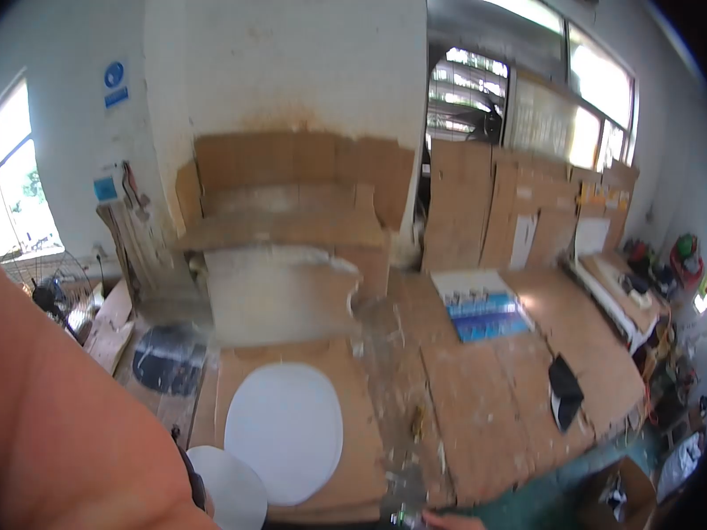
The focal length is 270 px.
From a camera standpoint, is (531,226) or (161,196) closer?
(161,196)

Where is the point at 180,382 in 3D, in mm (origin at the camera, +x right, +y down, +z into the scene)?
(-633, 436, 785)

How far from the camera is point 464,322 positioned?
1.170 m

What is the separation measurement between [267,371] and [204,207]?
2.706 ft

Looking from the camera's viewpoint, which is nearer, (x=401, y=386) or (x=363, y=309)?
(x=401, y=386)

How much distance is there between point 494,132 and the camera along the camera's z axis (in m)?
1.349

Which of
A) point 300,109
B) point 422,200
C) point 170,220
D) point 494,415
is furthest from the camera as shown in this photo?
point 422,200

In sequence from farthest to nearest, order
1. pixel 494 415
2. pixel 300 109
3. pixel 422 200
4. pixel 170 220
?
pixel 422 200 > pixel 300 109 > pixel 170 220 > pixel 494 415

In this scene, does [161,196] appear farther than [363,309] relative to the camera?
No

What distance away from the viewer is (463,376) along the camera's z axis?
3.077ft

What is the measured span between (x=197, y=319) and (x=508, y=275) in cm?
174.7

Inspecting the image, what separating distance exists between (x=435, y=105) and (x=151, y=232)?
58.51 inches

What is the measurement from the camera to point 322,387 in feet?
2.715

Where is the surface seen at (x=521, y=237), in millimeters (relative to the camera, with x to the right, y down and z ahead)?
(1033, -172, 1418)

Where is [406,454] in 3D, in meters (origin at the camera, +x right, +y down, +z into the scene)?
(0.182, 0.594, 0.693)

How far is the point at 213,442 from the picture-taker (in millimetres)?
623

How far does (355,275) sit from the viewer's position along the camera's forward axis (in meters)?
1.037

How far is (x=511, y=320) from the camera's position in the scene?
1.164 metres

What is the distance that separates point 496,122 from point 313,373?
164.9 centimetres

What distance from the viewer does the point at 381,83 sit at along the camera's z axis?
0.977 meters

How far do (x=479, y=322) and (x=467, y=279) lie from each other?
12.14 inches

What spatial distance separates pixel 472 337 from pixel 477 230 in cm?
59.5

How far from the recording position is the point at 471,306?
1.254 meters
